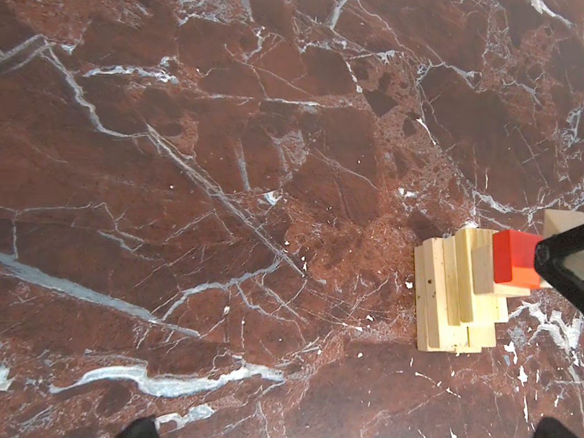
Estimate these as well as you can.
Question: Given 10 centimeters, is the spot at (56,295) nearer the camera than that? (yes/no)
Answer: No

Question: How far away does the spot at (118,164) sit from the point where this was shot, in cm? Round it. Digits only.
Answer: 26

Question: Checking: how far is the spot at (264,234) from my camera right now, in cm? Round it. Digits only.
Answer: 27

Question: Work out how far the spot at (83,433) is from the camera's viewpoint. Give it in cm. Round it. Digits only.
Answer: 22

Question: Is the distance from the camera to the spot at (160,37) greater than the distance to the spot at (220,416)? (yes/no)
Answer: Yes

Question: Estimate how far from the lens the spot at (409,56) is. Give it in cm. Round it. Digits only.
Answer: 34

Question: distance the spot at (56,295) and the spot at (83,433)
Give it in cm. Round it. Digits only.
Answer: 7

